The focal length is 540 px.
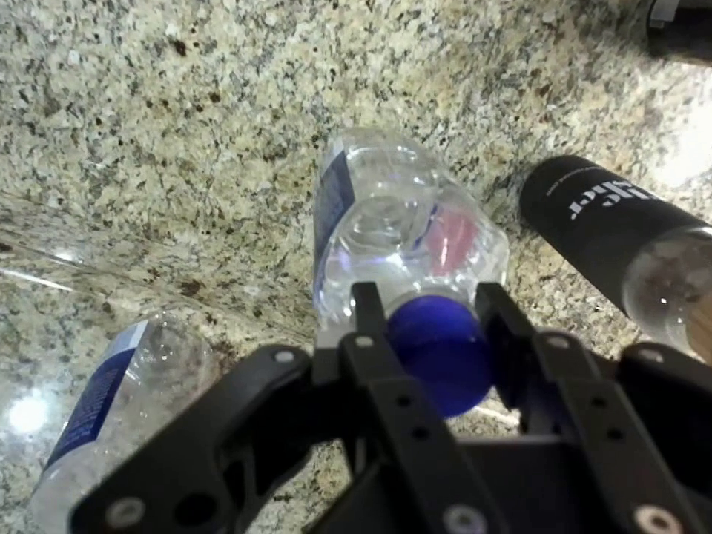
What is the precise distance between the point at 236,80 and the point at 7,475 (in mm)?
345

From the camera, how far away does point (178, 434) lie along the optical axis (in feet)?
0.31

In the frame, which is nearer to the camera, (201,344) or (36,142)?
(201,344)

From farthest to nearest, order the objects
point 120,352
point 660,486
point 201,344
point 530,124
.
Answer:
point 530,124
point 201,344
point 120,352
point 660,486

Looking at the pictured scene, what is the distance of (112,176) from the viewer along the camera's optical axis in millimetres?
426

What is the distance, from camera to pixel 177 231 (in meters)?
0.45

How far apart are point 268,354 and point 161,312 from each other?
0.26m

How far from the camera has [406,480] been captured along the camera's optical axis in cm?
7.6

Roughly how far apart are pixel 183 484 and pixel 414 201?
0.13 meters

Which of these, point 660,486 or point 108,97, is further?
point 108,97

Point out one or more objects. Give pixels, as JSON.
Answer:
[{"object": "standing water bottle", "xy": [115, 415]}]

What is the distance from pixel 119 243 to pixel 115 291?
82mm

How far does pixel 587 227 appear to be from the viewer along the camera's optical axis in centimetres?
37.2

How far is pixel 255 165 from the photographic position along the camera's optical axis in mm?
436

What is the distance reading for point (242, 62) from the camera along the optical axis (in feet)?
1.31

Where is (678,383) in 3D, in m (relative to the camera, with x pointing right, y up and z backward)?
(0.065, -0.024, -0.113)

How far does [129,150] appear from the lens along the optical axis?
0.42 meters

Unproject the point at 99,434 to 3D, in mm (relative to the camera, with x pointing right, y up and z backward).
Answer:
(-120, -79, -250)
